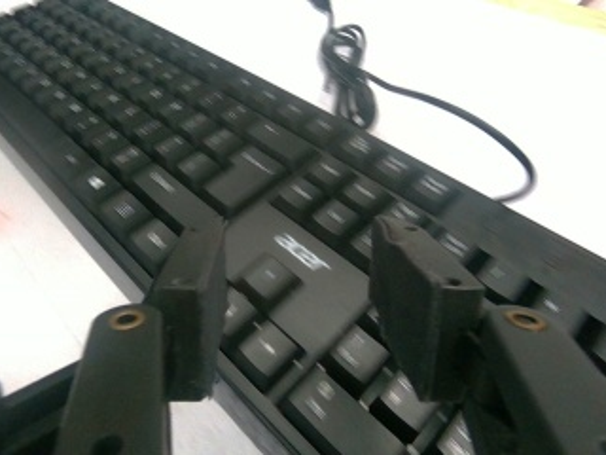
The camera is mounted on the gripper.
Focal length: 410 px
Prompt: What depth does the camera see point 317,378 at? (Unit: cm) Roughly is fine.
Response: 13cm.

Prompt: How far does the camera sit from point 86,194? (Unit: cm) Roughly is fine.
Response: 17cm.

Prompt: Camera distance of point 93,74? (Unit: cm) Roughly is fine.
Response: 24cm.

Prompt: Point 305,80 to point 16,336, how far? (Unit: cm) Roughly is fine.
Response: 22cm.

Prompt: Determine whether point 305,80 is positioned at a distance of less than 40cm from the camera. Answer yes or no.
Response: Yes.

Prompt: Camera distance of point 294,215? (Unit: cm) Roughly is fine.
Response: 17cm.

